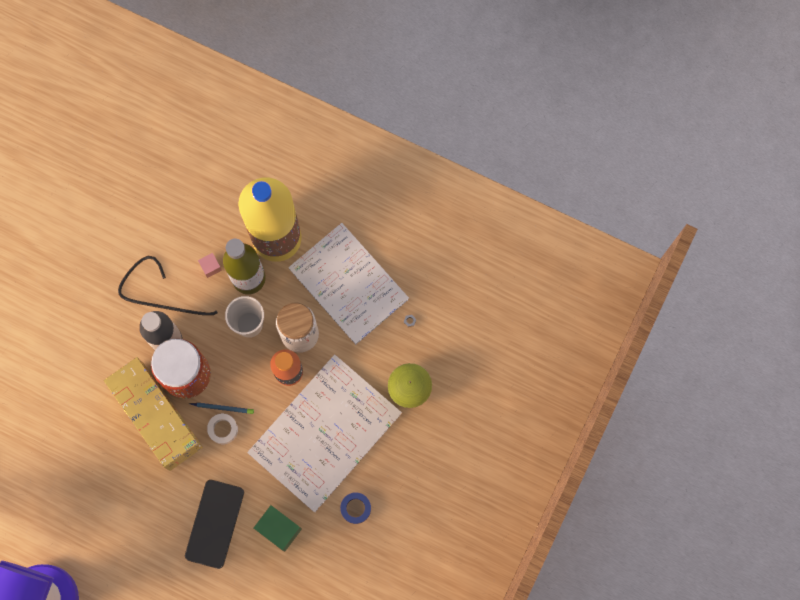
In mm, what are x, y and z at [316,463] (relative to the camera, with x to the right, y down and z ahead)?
(-143, 281, 2606)

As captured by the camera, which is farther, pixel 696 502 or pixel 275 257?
pixel 696 502

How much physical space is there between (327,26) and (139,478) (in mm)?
1528

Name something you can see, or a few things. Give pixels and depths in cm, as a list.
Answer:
- jar (297,327): 252.8 cm
- block (277,528): 253.4 cm

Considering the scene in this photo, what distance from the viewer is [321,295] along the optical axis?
266.5cm

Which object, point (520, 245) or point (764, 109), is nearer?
point (520, 245)

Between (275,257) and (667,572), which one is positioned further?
(667,572)

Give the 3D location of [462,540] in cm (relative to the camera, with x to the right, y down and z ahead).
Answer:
(10.7, 41.1, 259.2)

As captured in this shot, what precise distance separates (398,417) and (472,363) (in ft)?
0.526

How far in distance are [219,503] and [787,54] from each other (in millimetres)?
1951

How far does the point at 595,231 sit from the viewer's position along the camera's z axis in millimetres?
2701

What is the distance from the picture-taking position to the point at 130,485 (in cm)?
261.0

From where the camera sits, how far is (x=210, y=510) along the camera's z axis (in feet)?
8.509

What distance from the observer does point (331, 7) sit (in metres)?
3.761

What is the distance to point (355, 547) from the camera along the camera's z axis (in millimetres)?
2590

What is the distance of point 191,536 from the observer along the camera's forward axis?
2585 millimetres

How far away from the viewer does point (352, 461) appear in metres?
2.607

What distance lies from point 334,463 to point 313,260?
36.0cm
